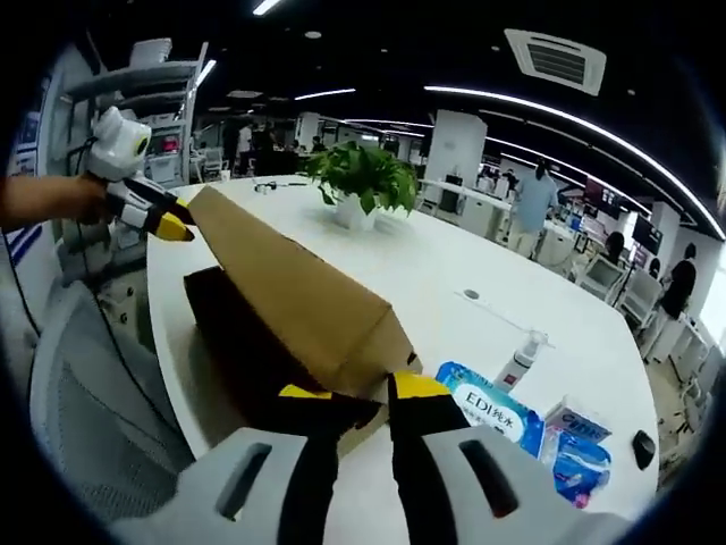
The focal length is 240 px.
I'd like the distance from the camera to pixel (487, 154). Estimated at 209.7 in.
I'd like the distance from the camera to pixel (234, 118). Estimated at 194.7 in.
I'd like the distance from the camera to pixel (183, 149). Estimated at 57.4 in.
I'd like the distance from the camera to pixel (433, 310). Estimated at 18.0 in.
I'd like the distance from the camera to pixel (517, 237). Estimated at 93.0 in.
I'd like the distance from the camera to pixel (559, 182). Estimated at 172.2 in.
